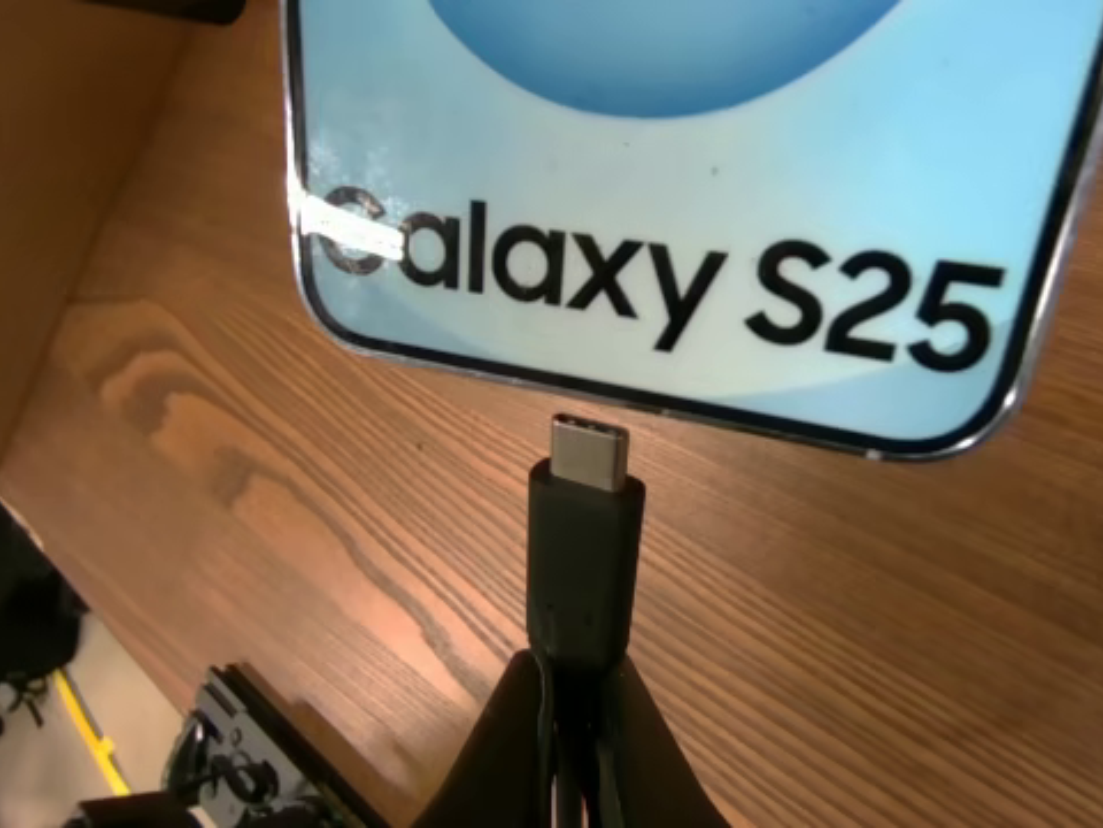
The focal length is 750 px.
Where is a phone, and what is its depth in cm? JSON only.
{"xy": [685, 208], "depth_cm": 6.8}
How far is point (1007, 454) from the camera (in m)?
0.32
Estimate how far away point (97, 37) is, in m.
0.64
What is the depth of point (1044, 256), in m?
0.06
